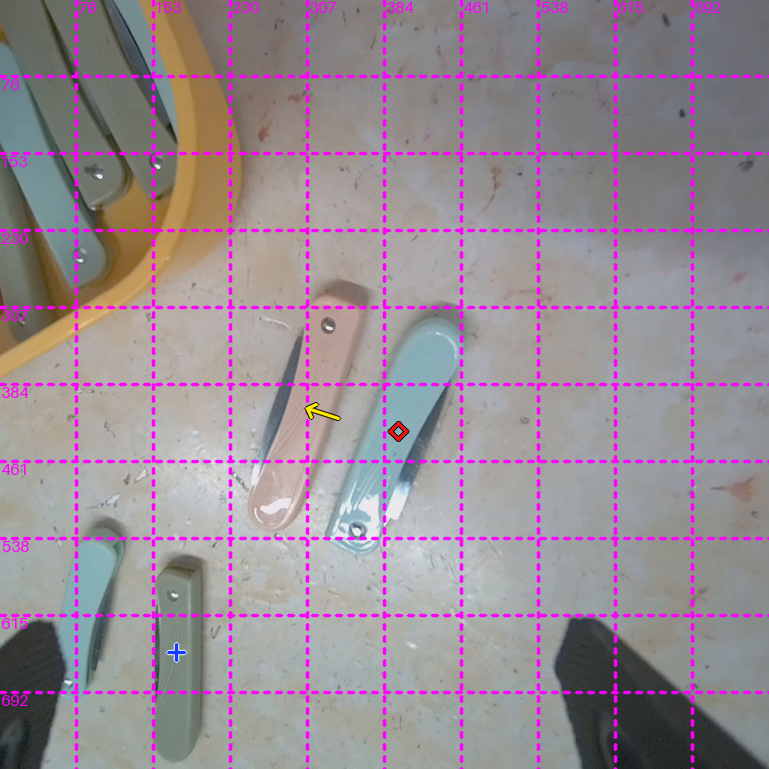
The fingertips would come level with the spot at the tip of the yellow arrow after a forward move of 11.1 centimeters.
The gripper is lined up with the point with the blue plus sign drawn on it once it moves 6.8 centimeters to the left and 14.9 centimeters down.
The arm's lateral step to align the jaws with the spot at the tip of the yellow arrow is 0.5 centimeters to the left.
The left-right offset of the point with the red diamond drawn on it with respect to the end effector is 3.1 centimeters to the right.
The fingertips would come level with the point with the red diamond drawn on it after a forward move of 10.1 centimeters.
